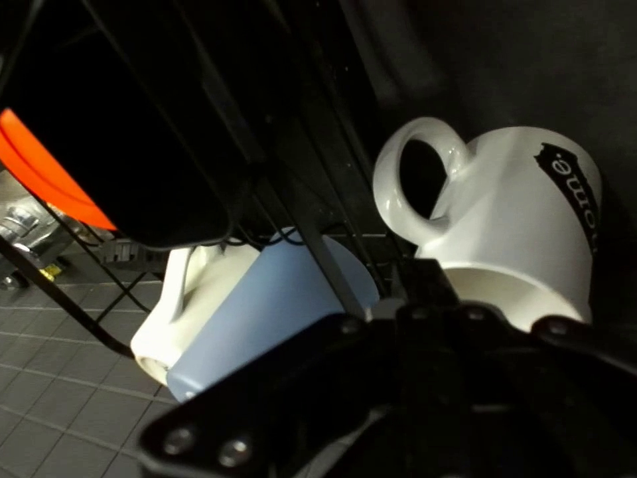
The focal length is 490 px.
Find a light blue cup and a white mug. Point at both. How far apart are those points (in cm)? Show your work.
Light blue cup: pixel (281, 297), depth ~ 30.0 cm
White mug: pixel (507, 233), depth ~ 21.0 cm
Gap in the image plane ~ 11.4 cm
Depth gap = 30.0 - 21.0 = 9.0 cm
Total distance = sqrt(gap in the image plane**2 + depth gap**2) = sqrt(11.4**2 + 9.0**2) = 14.5 cm
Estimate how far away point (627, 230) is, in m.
0.29
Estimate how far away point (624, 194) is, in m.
0.27
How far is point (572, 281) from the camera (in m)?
0.20
